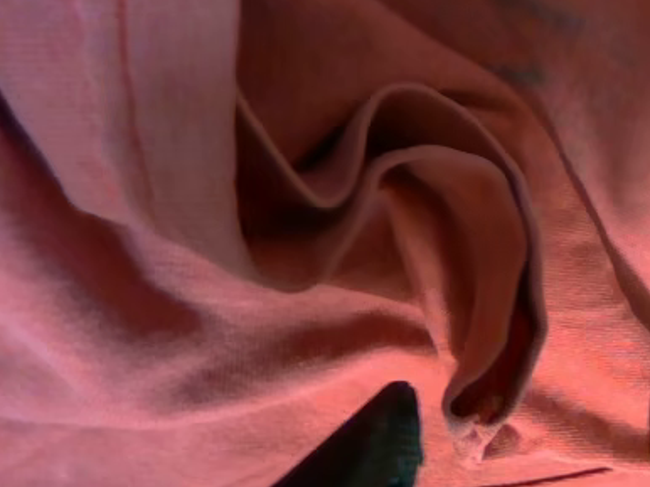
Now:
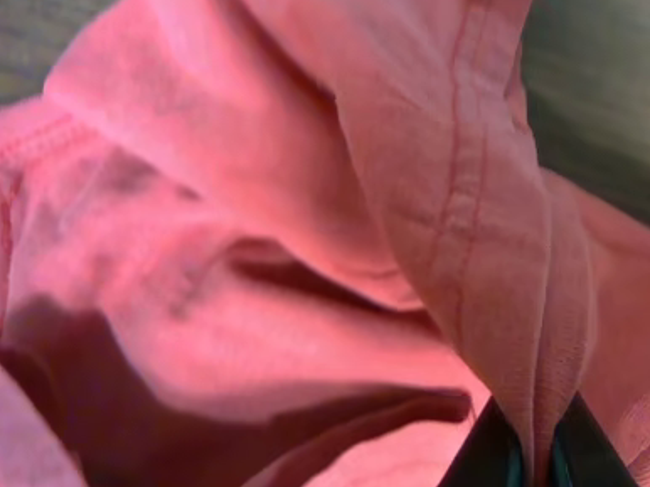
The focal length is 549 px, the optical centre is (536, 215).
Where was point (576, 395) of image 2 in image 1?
on the gripper
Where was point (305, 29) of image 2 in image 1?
out of view
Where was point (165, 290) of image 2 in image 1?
out of view
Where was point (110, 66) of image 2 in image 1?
out of view
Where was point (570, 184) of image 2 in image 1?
out of view
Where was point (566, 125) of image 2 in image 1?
out of view
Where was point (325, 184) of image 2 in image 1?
out of view
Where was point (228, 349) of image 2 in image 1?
out of view
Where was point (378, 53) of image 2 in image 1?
out of view
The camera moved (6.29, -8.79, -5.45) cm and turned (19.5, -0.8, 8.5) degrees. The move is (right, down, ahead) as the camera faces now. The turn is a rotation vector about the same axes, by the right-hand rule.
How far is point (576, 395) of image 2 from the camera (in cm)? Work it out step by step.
In image 1: it moves with the camera, so can't triangulate
Depth ~ 8.5 cm
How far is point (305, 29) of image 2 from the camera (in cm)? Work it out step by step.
In image 1: out of view, so can't triangulate
Depth ~ 14.4 cm
